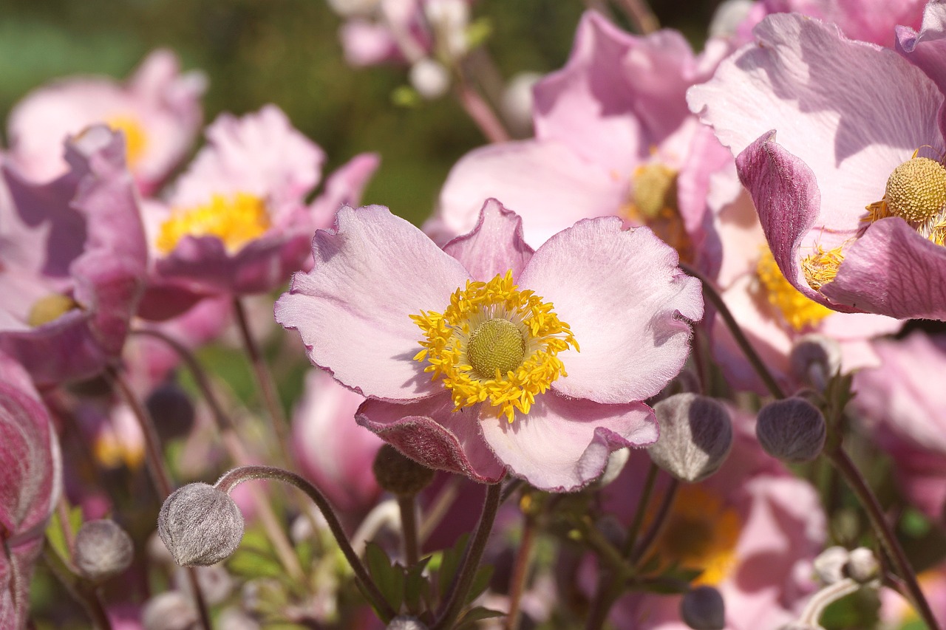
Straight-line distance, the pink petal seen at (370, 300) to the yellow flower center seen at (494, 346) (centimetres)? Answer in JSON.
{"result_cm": 2}

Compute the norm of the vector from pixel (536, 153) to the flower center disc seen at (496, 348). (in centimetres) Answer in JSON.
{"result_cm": 6}

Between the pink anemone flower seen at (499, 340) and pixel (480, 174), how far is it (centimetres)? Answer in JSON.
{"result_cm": 5}

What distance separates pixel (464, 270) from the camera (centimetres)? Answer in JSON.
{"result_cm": 22}

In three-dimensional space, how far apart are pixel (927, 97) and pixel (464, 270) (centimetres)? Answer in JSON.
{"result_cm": 7}

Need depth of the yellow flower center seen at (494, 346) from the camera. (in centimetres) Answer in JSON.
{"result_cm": 23}

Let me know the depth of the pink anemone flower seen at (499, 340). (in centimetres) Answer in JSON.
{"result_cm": 23}

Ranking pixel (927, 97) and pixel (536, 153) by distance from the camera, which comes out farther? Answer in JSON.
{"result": "pixel (536, 153)"}

